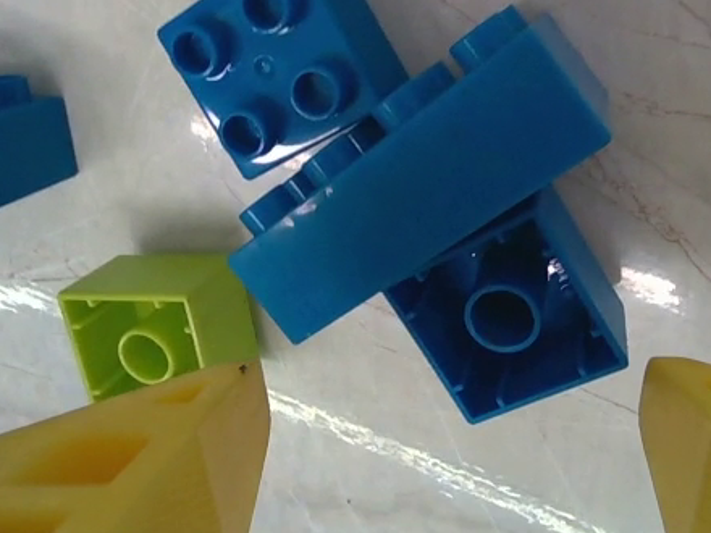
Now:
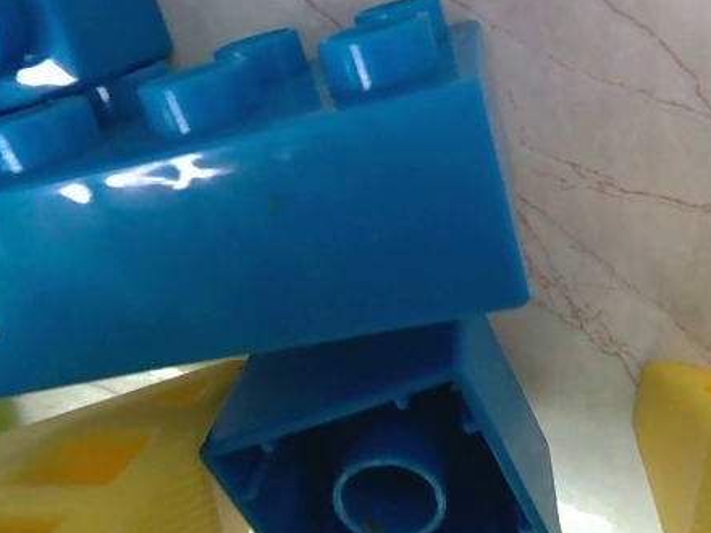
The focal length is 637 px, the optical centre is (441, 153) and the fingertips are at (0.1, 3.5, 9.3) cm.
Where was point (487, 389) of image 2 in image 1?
[560, 234]
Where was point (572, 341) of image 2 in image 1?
[642, 231]
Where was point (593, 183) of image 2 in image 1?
[643, 107]
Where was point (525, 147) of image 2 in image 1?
[593, 85]
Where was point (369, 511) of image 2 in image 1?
[494, 330]
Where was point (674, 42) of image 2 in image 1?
[690, 1]
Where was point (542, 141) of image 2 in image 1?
[603, 80]
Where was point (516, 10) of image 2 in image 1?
out of view
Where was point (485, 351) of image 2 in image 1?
[559, 215]
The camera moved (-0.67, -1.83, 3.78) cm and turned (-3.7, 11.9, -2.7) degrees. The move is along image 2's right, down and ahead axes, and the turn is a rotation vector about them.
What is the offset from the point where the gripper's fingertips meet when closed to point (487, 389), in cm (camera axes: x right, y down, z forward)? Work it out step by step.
In image 1: (560, 234)
Lens distortion: small
Without the rotation = (560, 234) rotated by (3.7, -11.9, 2.7) degrees = (423, 194)
Disparity in y = 194 - 389 = -195 px
Pixels from centre = 194 - 153 = 41 px
Depth = (focal length * move down - pixels from centre * move ahead) / disparity = (637 * (-1.83) - 41 * 3.78) / (-195) = (-1165.71 - 154.98) / (-195) = -1320.69 / (-195) = 6.8 cm
Right of the camera = (x - centre x) * depth / focal length = (487 - 441) * 6.8 / 637 = 0.5 cm
Down from the camera = (y - centre y) * depth / focal length = (389 - 153) * 6.8 / 637 = 2.5 cm
From the fingertips = (right, down, depth) - fingertips = (0.5, 2.5, 6.8) - (0.1, 3.5, 9.3) = (0.4, -1.0, -2.5) cm
Between the fingers? no
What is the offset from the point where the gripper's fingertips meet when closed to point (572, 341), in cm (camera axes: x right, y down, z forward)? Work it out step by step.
In image 1: (642, 231)
Lens distortion: small
Without the rotation = (642, 231) rotated by (3.7, -11.9, 2.7) degrees = (500, 193)
Disparity in y = 193 - 341 = -148 px
Pixels from centre = 193 - 153 = 40 px
Depth = (focal length * move down - pixels from centre * move ahead) / disparity = (637 * (-1.83) - 40 * 3.78) / (-148) = (-1165.71 - 151.2) / (-148) = -1316.91 / (-148) = 8.9 cm
Right of the camera = (x - centre x) * depth / focal length = (572 - 441) * 8.9 / 637 = 1.8 cm
Down from the camera = (y - centre y) * depth / focal length = (341 - 153) * 8.9 / 637 = 2.6 cm
From the fingertips = (right, down, depth) - fingertips = (1.8, 2.6, 8.9) - (0.1, 3.5, 9.3) = (1.7, -0.9, -0.4) cm
Between the fingers? yes
